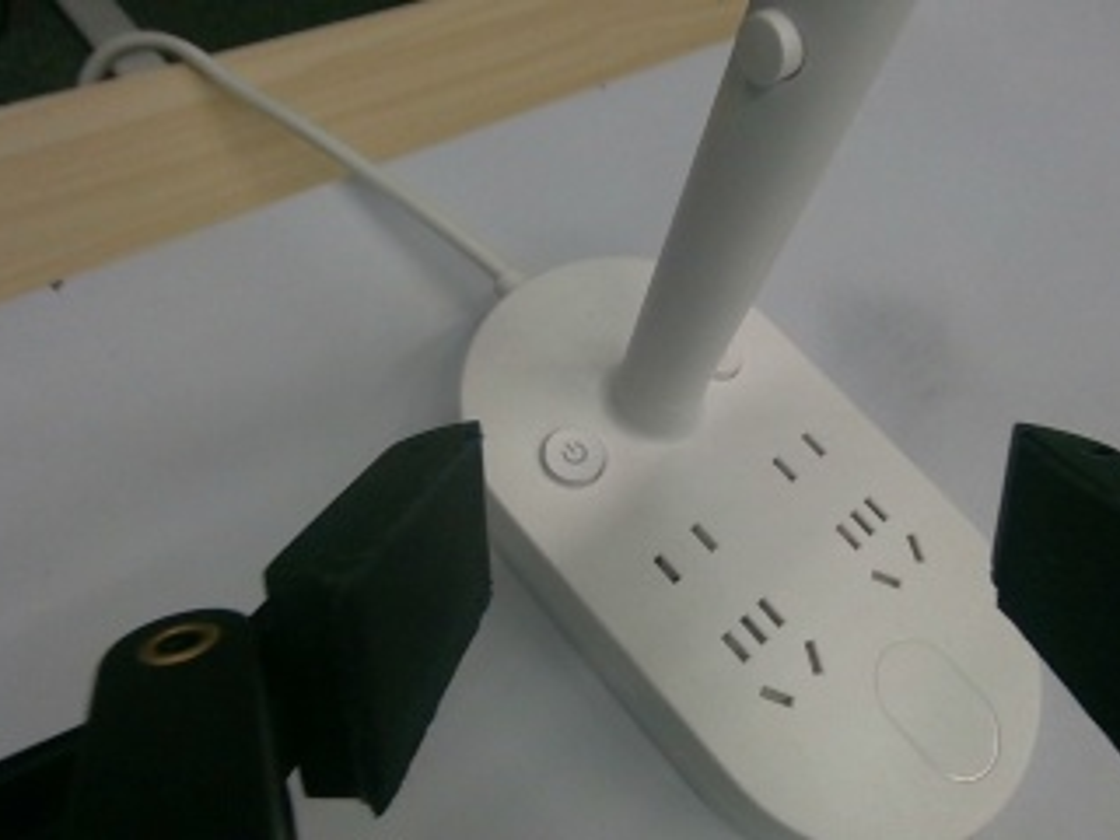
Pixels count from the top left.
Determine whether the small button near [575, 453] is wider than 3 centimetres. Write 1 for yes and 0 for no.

0

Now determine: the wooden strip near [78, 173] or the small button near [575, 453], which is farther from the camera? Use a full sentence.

Looking at the wooden strip near [78, 173] and the small button near [575, 453], the one further back is the wooden strip.

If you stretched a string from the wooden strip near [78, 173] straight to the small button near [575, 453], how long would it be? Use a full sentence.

The 3D distance between the wooden strip near [78, 173] and the small button near [575, 453] comes to 21.0 centimetres.

